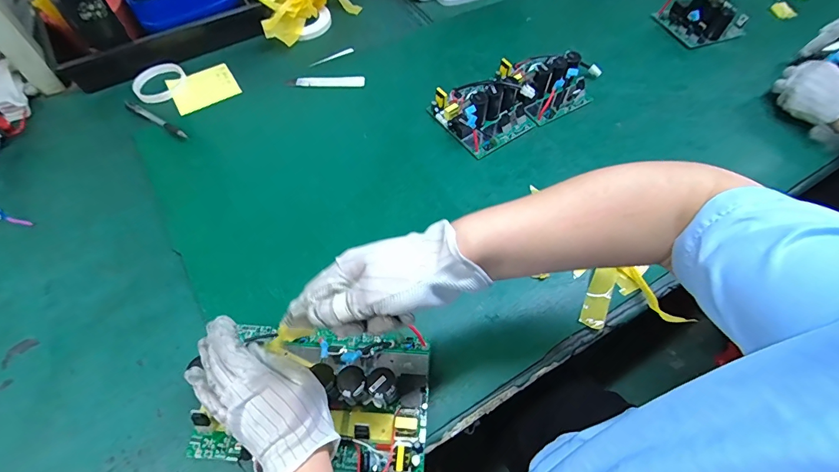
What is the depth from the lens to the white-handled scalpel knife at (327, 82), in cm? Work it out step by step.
Edge pixels: (289, 82), (365, 82)
Real size across the line of sight ≈ 13.4 cm
Size in the image = 365 - 289 = 76 px
Focal length ≈ 400 px
Depth = focal length * real size / size in the image = 400 * 13.4 / 76 = 70.5 cm
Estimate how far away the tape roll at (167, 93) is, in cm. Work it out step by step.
Edge pixels: (134, 78), (185, 78)
Real size across the line of sight ≈ 8.9 cm
Size in the image = 185 - 134 = 51 px
Depth = focal length * real size / size in the image = 400 * 8.9 / 51 = 69.8 cm
